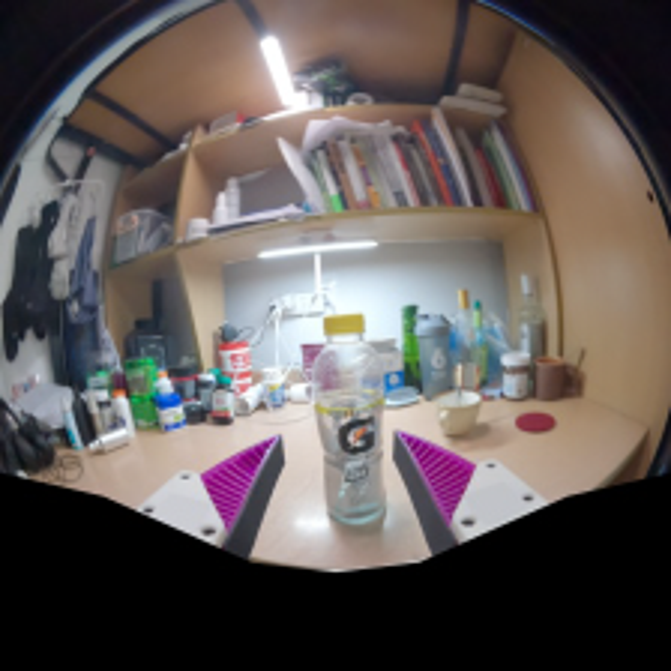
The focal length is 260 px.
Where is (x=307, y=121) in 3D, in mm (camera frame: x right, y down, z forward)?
(-87, -615, 562)

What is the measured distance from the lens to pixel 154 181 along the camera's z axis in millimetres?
667

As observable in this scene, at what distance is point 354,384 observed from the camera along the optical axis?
0.23m

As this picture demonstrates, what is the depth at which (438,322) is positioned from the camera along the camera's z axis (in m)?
0.63

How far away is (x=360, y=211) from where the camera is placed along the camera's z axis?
0.55 meters

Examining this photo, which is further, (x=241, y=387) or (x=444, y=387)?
(x=241, y=387)

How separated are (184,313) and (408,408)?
0.97 metres

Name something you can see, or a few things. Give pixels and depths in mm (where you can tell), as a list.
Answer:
- green bottle (414, 339)
- shelf (375, 220): 575 mm
- taller clear bottle (528, 325)
- ceiling light (277, 67)
- wooden desk (570, 450)
- lit strip light (319, 250): 656 mm

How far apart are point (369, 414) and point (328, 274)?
2.537 ft

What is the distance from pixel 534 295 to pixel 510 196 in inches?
11.77

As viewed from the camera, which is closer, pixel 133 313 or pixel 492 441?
pixel 492 441

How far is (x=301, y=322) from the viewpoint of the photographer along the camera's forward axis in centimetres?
96.6

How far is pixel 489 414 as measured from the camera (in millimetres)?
486

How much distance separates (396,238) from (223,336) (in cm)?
61.6

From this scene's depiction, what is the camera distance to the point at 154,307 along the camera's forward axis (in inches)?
36.96

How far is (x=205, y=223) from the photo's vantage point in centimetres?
59.3

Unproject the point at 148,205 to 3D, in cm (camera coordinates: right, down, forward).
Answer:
(-84.4, -57.6, 82.1)
